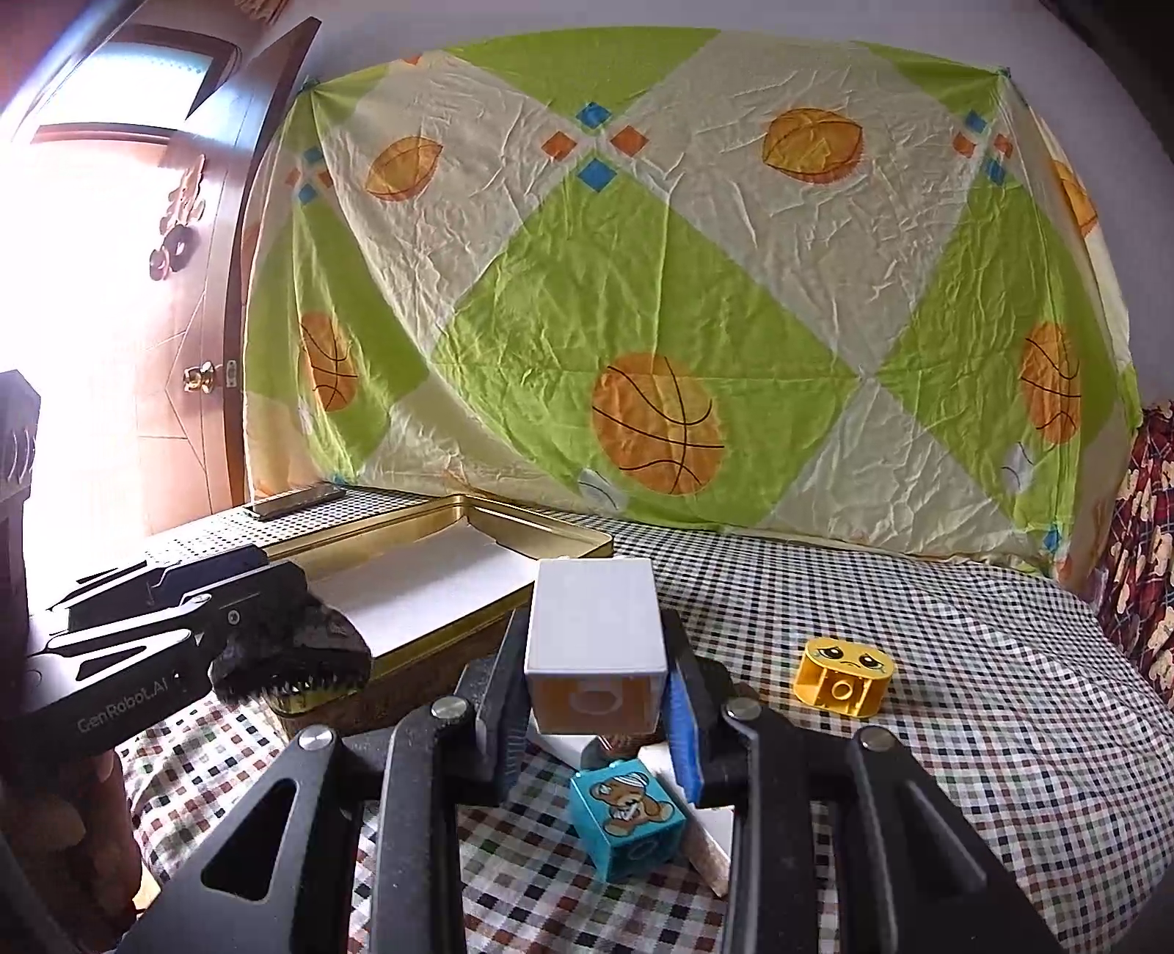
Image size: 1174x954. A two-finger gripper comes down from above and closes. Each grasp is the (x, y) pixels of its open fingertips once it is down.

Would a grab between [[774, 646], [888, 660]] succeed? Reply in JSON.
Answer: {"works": false, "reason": "misses"}

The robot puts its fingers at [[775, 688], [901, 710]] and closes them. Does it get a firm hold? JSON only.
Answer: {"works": true}

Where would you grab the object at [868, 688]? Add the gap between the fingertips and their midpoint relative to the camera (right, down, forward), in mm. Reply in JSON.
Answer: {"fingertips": [[775, 680], [900, 693]], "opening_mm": 90, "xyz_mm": [156, 115, 236]}

